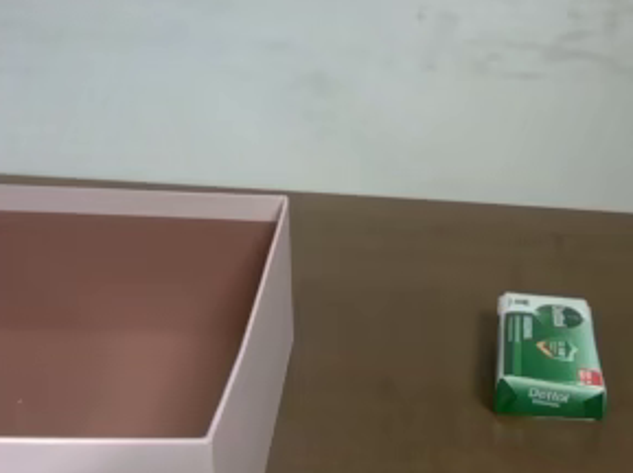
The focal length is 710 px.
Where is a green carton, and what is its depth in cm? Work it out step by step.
Pixel: (550, 386)
Edges: (498, 355), (597, 358)
Size in the image = √((597 − 498)² + (358 − 355)²) = 99 px
Actual size ≈ 5.3 cm
Distance = focal length × actual size / size in the image = 710 × 5.3 / 99 = 38.0 cm
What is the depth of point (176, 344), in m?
0.414
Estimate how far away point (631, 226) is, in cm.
60.8
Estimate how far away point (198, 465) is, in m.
0.217
